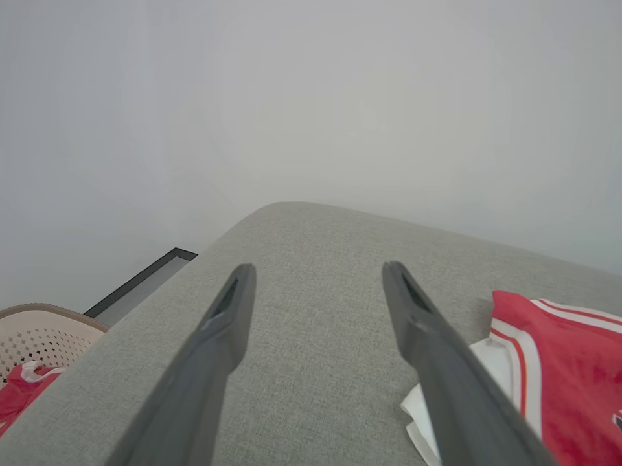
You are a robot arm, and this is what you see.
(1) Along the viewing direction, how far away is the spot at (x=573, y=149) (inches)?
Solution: 18.6 in
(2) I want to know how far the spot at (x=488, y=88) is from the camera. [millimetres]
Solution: 470 mm
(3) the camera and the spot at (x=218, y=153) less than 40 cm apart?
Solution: No
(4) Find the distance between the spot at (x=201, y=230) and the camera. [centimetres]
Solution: 85.6 cm
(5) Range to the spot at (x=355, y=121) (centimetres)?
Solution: 56.1 cm
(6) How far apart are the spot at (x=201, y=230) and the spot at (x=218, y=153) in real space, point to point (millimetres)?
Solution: 245 mm
